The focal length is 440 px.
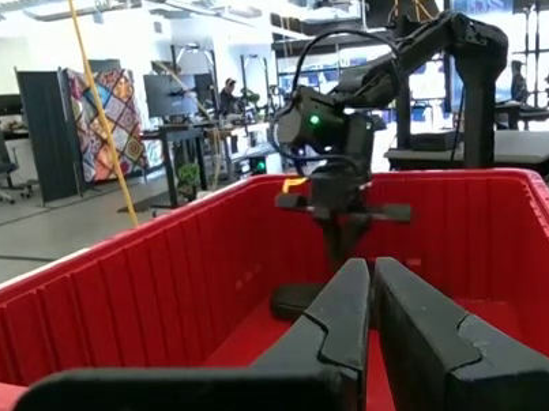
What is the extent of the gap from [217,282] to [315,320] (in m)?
0.520

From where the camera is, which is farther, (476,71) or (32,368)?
(476,71)

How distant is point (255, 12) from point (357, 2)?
1.409 metres

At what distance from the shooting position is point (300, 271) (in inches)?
28.12

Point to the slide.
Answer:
[296,302]

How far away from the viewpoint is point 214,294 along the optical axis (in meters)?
0.577

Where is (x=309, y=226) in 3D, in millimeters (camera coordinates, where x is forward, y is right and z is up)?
(694, 57, -33)

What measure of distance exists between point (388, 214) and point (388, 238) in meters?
0.158

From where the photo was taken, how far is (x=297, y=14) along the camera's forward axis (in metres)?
5.994

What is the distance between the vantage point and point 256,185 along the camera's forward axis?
69.1cm

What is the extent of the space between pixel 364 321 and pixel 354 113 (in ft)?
1.718

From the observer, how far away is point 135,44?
604.6 centimetres

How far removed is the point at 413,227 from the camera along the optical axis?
2.141 ft

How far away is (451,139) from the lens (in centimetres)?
123.2

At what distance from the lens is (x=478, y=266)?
618 mm

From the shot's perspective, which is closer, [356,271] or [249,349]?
[356,271]

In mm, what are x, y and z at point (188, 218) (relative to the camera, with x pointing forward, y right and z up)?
(535, -99, -15)
